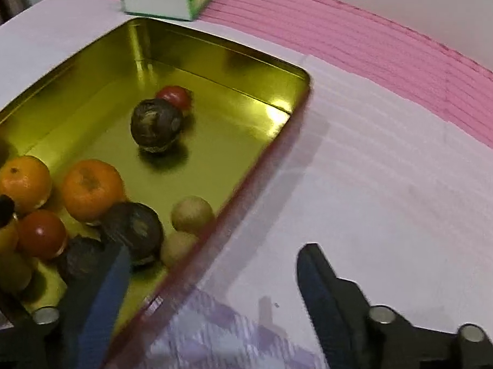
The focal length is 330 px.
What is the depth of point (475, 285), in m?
0.170
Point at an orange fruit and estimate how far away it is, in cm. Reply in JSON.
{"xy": [23, 178], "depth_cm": 19.4}
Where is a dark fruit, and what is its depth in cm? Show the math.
Pixel: (155, 122)
Edges: (156, 98), (156, 152)
Apparent size = 152 - 98 = 54 px
Physical size: about 3.8 cm
Distance = focal length * physical size / apparent size = 330 * 3.8 / 54 = 23.2 cm
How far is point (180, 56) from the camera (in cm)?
29.3
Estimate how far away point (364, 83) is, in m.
0.296
